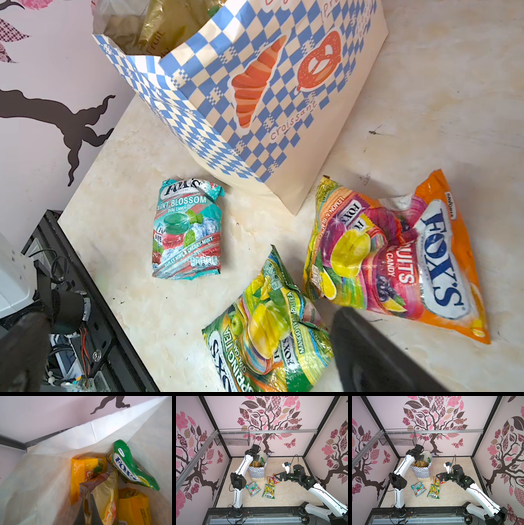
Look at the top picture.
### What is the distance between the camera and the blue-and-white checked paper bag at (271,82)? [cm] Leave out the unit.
25

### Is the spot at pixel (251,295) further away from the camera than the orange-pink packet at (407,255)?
Yes

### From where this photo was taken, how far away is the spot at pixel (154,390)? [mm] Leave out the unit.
402

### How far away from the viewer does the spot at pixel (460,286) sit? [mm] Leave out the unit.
302

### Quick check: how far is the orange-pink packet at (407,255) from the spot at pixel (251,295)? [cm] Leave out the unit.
16

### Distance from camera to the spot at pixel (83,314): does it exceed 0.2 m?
Yes

